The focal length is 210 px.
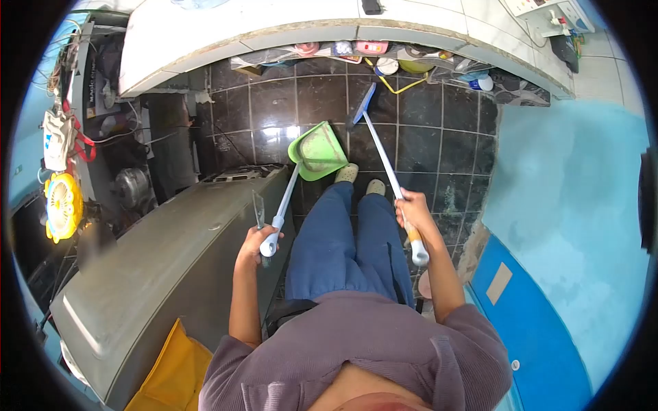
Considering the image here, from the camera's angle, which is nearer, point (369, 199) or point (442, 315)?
point (442, 315)

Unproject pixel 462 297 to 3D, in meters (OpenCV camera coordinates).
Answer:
(0.287, 0.215, 0.370)

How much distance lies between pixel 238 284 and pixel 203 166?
1.173 meters

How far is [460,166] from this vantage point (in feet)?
4.074

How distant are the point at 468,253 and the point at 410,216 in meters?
1.518

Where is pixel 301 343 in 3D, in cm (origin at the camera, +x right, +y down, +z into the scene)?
(-4.2, 18.7, 22.9)

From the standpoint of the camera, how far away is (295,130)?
2955 millimetres

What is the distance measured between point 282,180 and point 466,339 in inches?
39.84

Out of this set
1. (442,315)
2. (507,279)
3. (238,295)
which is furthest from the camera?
(507,279)

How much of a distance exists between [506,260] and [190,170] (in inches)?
90.08

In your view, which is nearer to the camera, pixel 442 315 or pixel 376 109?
pixel 442 315

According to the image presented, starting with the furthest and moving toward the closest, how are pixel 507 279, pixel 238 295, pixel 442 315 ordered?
pixel 507 279
pixel 238 295
pixel 442 315

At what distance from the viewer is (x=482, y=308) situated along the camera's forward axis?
126.3cm

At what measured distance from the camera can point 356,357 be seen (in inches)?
7.50

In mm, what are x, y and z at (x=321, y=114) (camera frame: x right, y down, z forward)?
(-69, -503, 1160)

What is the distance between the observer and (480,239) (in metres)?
1.416

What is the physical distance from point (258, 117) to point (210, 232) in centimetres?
89.6

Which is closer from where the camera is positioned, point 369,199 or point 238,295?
point 238,295

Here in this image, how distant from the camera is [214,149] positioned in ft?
4.133

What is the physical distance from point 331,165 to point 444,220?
0.930 metres

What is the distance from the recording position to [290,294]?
50.1cm

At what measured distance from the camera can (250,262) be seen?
1.422ft

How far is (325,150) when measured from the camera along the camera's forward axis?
46.69 inches
